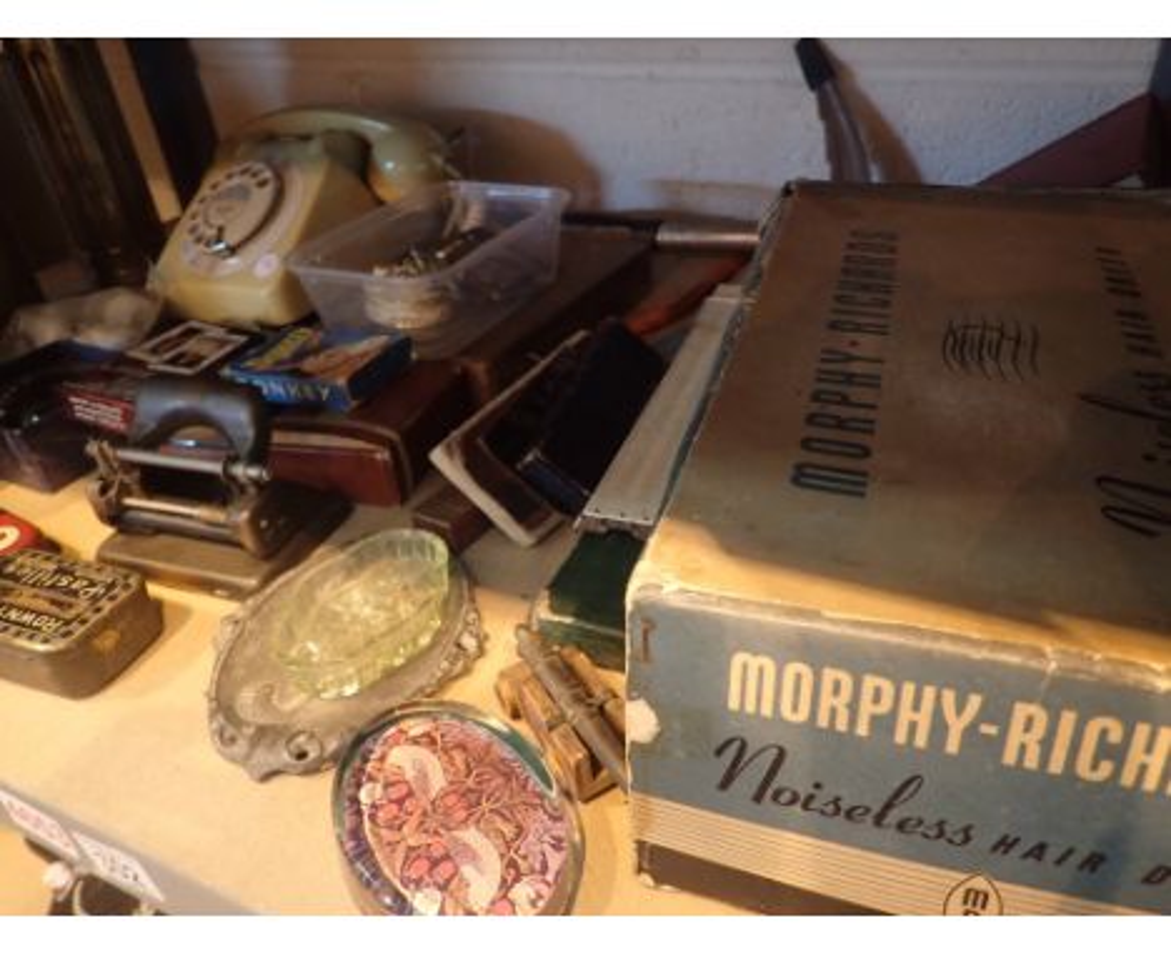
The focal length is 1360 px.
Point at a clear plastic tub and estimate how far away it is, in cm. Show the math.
Pixel: (419, 254)
Endpoints: (306, 291), (559, 231)
Span in the image = √((559 − 306)² + (291 − 231)²) = 260 px
Physical span ≈ 15.5 cm
Depth = focal length × physical span / span in the image = 1360 × 15.5 / 260 = 81.1 cm
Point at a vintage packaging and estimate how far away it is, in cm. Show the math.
Pixel: (321, 366)
Endpoints: (223, 374), (409, 359)
Span in the image = √((409 − 223)² + (374 − 359)²) = 187 px
Physical span ≈ 10.1 cm
Depth = focal length × physical span / span in the image = 1360 × 10.1 / 187 = 73.5 cm
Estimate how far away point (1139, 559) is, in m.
0.468
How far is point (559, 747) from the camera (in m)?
0.580
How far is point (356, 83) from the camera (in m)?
0.971
